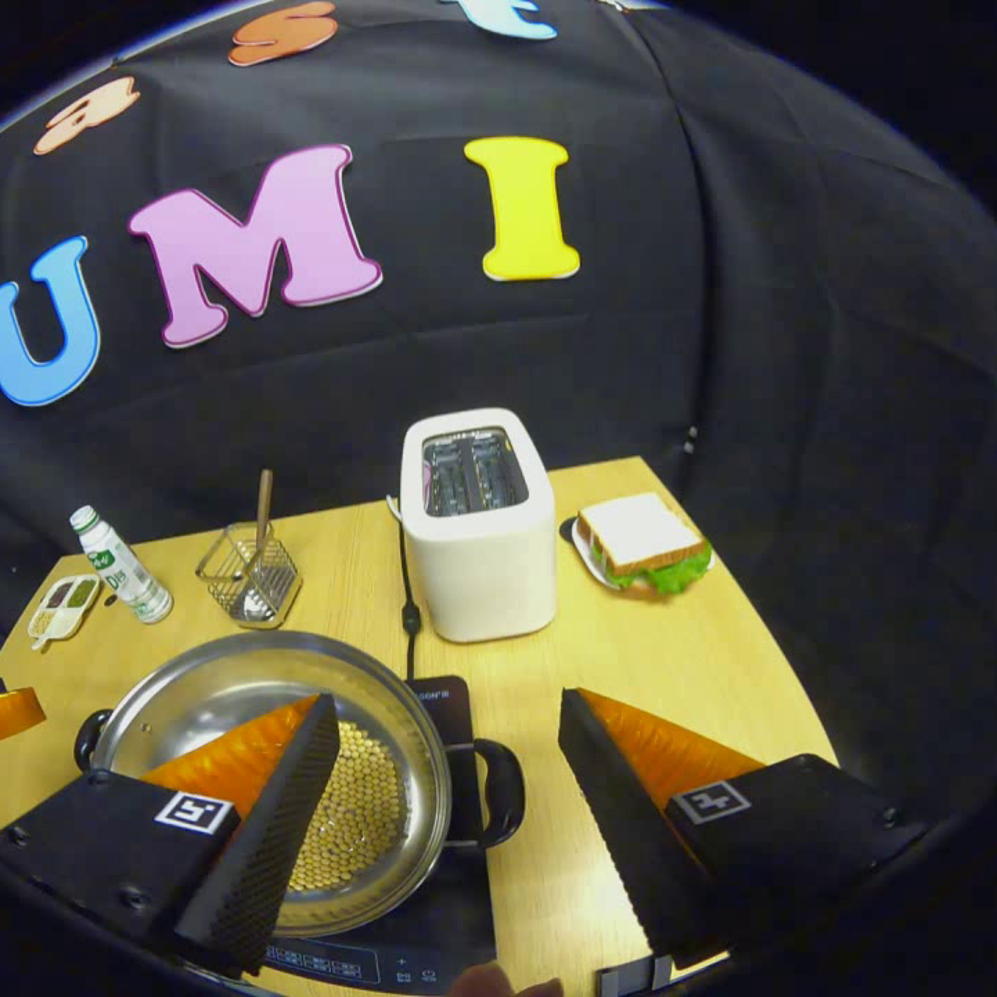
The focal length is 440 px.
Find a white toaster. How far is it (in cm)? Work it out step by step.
Position in the image: (475, 526)
Opposite edges: (406, 535), (554, 514)
Span in pixels = √((554 - 406)² + (535 - 514)²) = 149 px
Physical span ≈ 11.6 cm
Distance from the camera = focal length · physical span / span in pixels = 440 · 11.6 / 149 = 34.3 cm
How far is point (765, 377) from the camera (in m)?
0.61
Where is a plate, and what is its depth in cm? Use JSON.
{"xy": [591, 564], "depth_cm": 46.5}
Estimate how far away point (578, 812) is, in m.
0.26
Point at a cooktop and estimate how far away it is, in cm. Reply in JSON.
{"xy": [441, 695], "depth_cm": 33.2}
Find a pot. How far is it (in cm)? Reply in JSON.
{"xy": [219, 693], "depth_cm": 27.9}
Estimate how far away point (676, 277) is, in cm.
60.9
